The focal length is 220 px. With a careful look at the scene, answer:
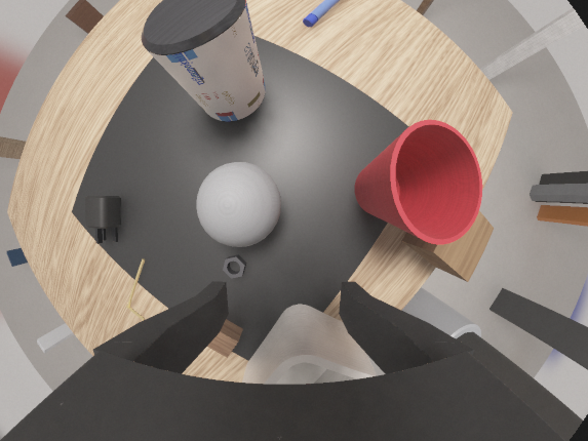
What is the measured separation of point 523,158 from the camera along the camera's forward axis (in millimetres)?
1102

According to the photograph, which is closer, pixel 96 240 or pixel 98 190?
pixel 96 240

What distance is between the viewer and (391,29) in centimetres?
19.2

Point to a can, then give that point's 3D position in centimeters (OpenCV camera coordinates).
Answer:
[208, 47], at (-4.3, -9.0, 8.7)

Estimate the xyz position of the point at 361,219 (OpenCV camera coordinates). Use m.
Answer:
(0.065, -0.001, 0.209)

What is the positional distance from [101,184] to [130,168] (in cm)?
5.4

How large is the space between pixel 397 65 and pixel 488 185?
1.512 metres

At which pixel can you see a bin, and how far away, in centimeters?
[307,345], 14.3 centimeters

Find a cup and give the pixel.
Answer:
(424, 183)

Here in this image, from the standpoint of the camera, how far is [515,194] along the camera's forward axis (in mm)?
1120

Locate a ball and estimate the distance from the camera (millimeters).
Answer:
(238, 204), 140 millimeters

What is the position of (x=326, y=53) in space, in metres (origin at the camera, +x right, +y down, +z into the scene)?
(0.038, -0.180, 0.195)

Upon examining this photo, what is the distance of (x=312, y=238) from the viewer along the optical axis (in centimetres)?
20.9

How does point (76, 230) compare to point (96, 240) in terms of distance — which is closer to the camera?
point (96, 240)

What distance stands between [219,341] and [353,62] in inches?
12.61

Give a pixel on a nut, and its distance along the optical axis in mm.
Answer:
(230, 270), 205 mm

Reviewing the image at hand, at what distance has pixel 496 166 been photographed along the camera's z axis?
1.102 m

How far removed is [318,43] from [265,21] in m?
0.072

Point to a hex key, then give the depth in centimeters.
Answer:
(133, 289), 20.6 centimeters

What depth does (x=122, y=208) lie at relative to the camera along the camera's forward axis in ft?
0.664

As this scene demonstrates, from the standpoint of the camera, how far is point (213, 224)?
0.472 ft

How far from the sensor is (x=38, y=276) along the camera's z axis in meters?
0.206
